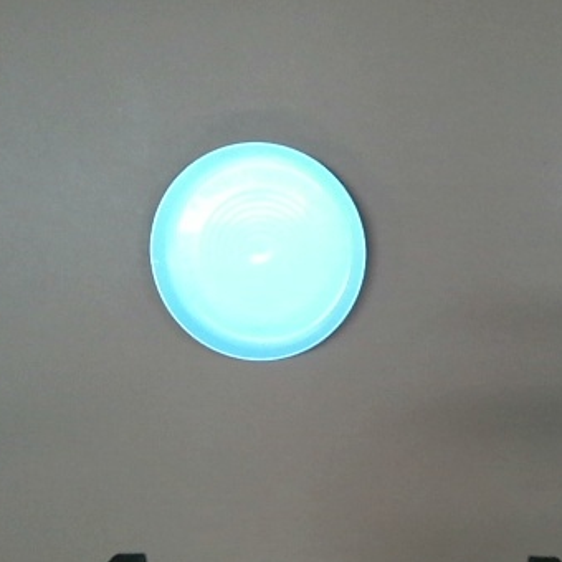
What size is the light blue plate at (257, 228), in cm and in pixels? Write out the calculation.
Real size: about 18.6 cm
Edge pixels: (180, 174), (335, 328)
Size in the image = sqrt((335 - 180)^2 + (328 - 174)^2) = 218 px
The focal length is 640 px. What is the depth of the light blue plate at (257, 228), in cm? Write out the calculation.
Depth = focal length * real size / size in the image = 640 * 18.6 / 218 = 54.6 cm
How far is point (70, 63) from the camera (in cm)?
54.5
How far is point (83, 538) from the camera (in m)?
0.611
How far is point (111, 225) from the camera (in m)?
0.566
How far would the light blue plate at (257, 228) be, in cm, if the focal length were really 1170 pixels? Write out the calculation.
Depth = focal length * real size / size in the image = 1170 * 18.6 / 218 = 99.8 cm
